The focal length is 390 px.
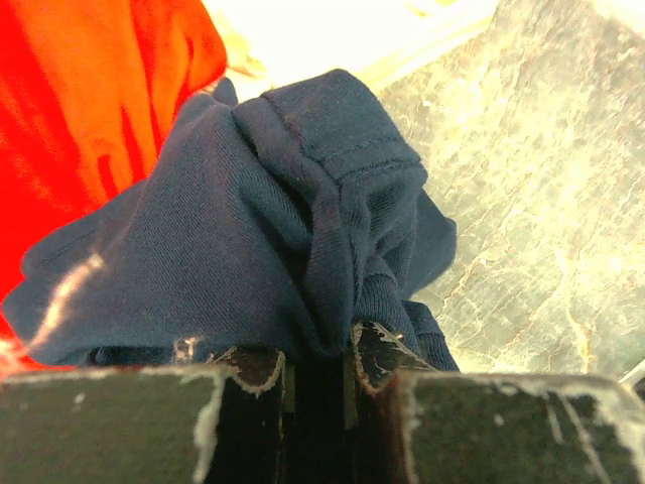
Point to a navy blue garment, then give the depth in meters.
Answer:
[262, 223], 0.124 meters

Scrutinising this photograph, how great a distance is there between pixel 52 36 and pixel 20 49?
2.4cm

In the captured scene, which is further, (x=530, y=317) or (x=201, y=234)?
(x=530, y=317)

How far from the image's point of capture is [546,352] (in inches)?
14.02

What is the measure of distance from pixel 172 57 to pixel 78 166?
0.377ft

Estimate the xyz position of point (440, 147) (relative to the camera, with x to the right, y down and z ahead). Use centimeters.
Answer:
(12.1, -10.1, 42.2)

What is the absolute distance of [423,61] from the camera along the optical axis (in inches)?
17.66

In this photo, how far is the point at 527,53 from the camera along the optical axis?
444 millimetres

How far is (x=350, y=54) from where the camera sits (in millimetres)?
410

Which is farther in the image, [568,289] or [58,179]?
[568,289]

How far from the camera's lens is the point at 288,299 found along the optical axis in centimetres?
11.8

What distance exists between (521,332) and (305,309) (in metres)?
0.312

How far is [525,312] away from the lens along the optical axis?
36.7 cm

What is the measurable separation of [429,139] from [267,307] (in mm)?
359

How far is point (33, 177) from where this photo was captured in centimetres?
30.0

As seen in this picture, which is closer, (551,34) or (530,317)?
(530,317)

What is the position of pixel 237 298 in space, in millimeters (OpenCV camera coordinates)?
(-27, 17, 115)

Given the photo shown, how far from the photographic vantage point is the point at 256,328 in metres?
0.112
